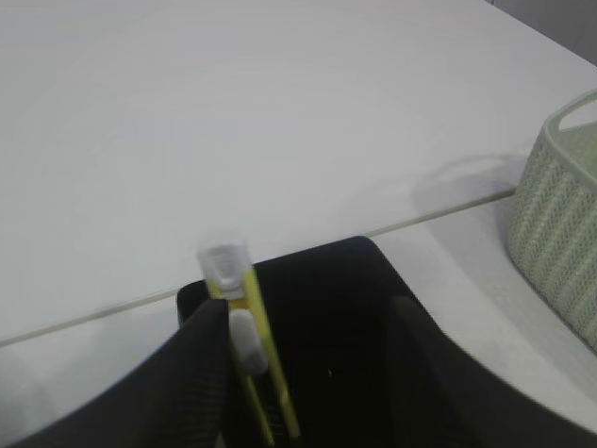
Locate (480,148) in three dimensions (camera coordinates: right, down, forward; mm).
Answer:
(159, -66, 407)

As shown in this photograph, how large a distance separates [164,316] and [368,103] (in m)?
0.285

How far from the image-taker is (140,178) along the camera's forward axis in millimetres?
332

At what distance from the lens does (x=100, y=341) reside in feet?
0.794

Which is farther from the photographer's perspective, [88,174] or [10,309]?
[88,174]

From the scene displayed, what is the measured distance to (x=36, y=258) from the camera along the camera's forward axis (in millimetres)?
274

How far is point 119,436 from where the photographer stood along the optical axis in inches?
2.55

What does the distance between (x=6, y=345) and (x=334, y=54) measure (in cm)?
40.9

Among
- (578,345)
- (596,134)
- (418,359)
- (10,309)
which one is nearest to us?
(418,359)

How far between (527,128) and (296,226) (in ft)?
0.871

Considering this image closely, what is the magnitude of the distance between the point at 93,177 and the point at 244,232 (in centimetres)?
11.6

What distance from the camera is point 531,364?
0.262 meters

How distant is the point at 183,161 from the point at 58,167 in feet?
0.281

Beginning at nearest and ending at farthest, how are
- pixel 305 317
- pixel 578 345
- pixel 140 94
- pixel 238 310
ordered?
pixel 238 310 < pixel 305 317 < pixel 578 345 < pixel 140 94

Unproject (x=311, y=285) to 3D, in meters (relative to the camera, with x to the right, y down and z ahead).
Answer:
(0.005, 0.021, 0.160)

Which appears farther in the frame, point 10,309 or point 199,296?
point 10,309

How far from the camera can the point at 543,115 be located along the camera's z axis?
45.9 cm

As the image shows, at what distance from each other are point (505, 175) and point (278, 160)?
18.7cm

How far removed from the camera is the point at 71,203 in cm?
30.8

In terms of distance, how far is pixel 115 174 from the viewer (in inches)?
13.03

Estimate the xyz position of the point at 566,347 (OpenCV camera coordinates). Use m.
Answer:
(0.154, 0.071, 0.273)

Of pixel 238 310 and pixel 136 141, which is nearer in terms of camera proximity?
pixel 238 310

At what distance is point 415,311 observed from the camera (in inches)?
4.29
